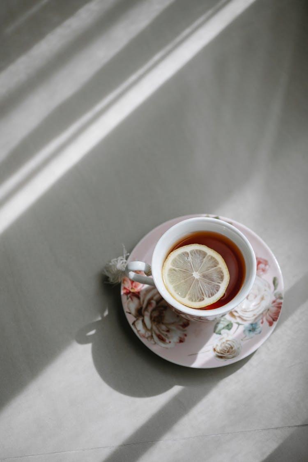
**Question:** What distance separates the lemon slice at (196,275) from the camera? Answer in mm. Answer in JSON.
**Answer:** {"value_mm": 550}

**Question:** How far does pixel (146,196) lie from the point of view of this shot? Answer in mm. Answer in JSON.
**Answer:** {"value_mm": 656}

**Question:** How far does the camera sit from the floral saucer at (207,334)? Answer in mm. Answer in JSON.
**Answer:** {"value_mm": 571}

**Question:** Check which of the white teacup at (166,251) and pixel (214,122) is farther from the camera. Answer in JSON.
**Answer:** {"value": "pixel (214,122)"}

**Question:** Could you figure out which of pixel (164,330) and pixel (265,6) is farther away? Answer in JSON.
**Answer:** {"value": "pixel (265,6)"}

**Question:** what depth is the cup rim at (195,310) at
Answer in mm. Answer in JSON.
**Answer:** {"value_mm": 531}

